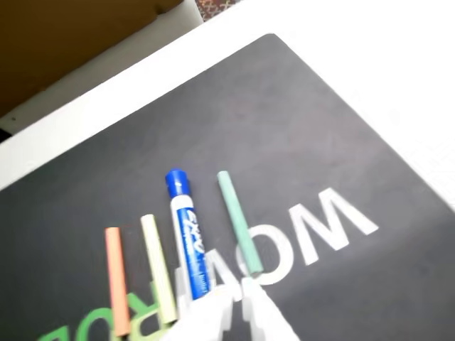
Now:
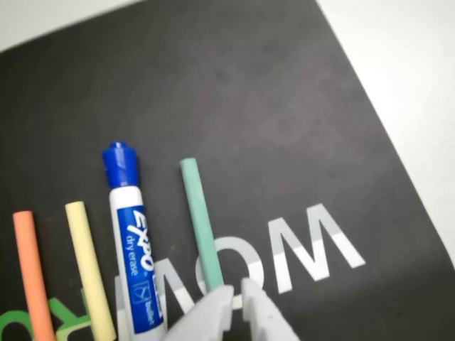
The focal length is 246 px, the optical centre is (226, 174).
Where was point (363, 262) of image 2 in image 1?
[377, 227]
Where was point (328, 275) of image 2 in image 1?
[347, 243]
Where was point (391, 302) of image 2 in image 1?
[412, 259]
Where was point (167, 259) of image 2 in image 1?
[214, 249]
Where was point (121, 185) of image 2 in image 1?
[178, 194]
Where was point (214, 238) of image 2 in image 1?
[248, 227]
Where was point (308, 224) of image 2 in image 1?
[322, 205]
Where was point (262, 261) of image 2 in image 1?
[289, 240]
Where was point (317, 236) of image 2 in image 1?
[331, 213]
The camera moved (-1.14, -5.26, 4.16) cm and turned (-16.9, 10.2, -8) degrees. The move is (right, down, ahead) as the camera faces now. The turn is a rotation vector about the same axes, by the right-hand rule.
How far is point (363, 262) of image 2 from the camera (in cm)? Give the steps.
Match in image 1: (377, 227)
Lens distortion: small
With the camera's turn undone = (377, 227) rotated by (16.9, -10.2, 8) degrees = (316, 168)
Shift in y = 168 − 262 = -94 px
Pixels from centre = 168 − 174 = -6 px
Depth = (focal length × move down − pixels from centre × move ahead) / shift = (246 × (-5.26) − (-6) × 4.16) / (-94) = (-1293.96 − (-24.96)) / (-94) = -1269 / (-94) = 13.5 cm
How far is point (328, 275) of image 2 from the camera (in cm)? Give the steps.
Match in image 1: (347, 243)
Lens distortion: small
With the camera's turn undone = (347, 243) rotated by (16.9, -10.2, 8) degrees = (288, 178)
Shift in y = 178 − 275 = -97 px
Pixels from centre = 178 − 174 = 4 px
Depth = (focal length × move down − pixels from centre × move ahead) / shift = (246 × (-5.26) − 4 × 4.16) / (-97) = (-1293.96 − 16.64) / (-97) = -1310.6 / (-97) = 13.5 cm
